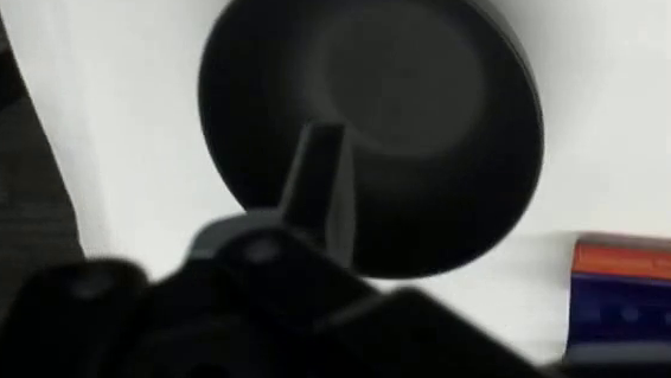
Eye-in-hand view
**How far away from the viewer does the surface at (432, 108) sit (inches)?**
17.9 inches

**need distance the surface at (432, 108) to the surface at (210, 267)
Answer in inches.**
13.7 inches

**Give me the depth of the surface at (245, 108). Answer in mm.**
453 millimetres

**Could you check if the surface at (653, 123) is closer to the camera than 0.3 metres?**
No

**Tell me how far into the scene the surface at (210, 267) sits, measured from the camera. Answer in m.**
0.118 metres

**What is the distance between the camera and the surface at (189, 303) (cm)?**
11.5 centimetres

